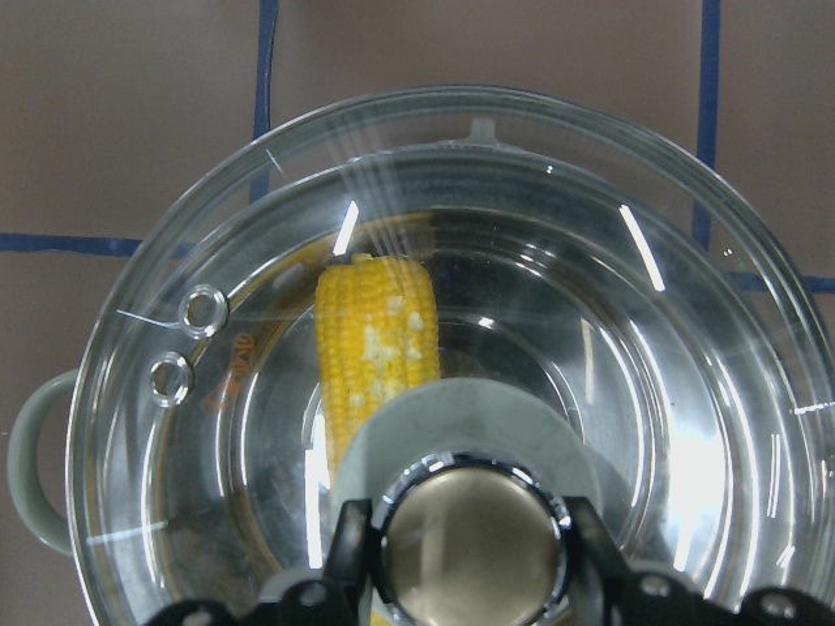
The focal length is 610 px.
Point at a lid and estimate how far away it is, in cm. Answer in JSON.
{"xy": [543, 209], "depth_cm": 20.9}
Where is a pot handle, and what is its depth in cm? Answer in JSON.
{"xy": [47, 524], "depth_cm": 21.2}
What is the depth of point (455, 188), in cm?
20.7
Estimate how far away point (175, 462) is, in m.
0.208
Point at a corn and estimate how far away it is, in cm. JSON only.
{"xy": [375, 303], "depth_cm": 22.9}
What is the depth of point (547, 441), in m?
0.159
